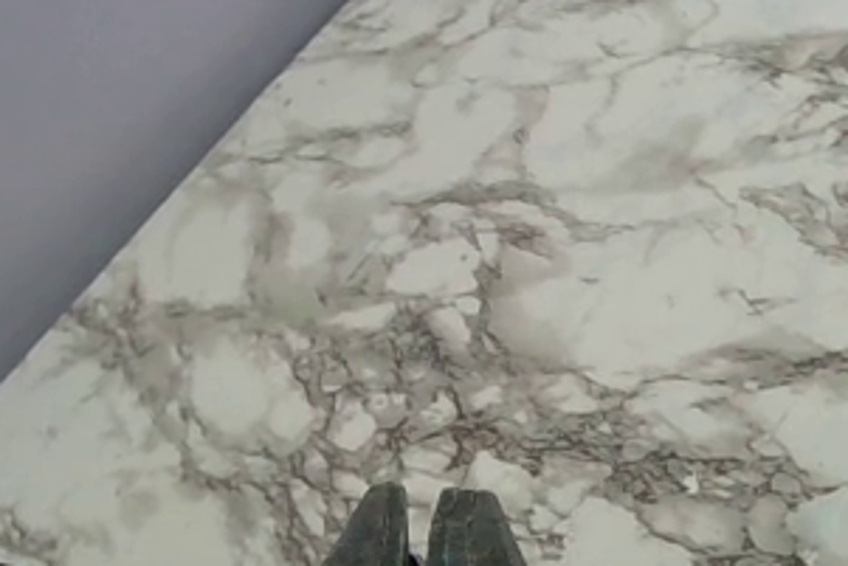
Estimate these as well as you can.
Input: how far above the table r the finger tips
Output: The drop is 23.2 cm.
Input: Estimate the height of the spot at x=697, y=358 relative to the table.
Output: Its height is 0.0 cm.
